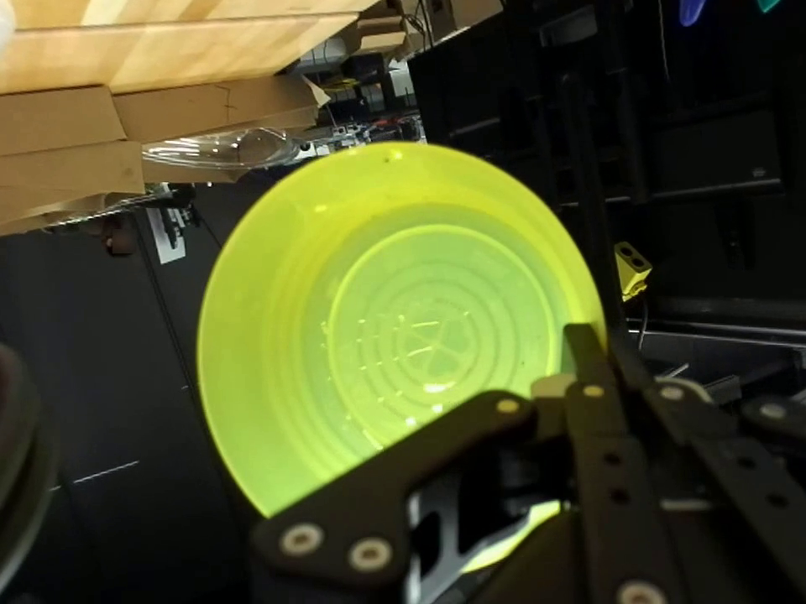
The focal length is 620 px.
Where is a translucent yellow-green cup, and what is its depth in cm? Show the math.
Pixel: (431, 335)
Endpoints: (199, 381), (555, 216)
Apparent size = sqrt((555 - 199)^2 + (381 - 216)^2) = 392 px
True size: about 11.8 cm
Distance = focal length * true size / apparent size = 620 * 11.8 / 392 = 18.7 cm
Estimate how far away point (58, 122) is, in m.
0.73
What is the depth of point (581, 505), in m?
0.09
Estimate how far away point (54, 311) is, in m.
4.94
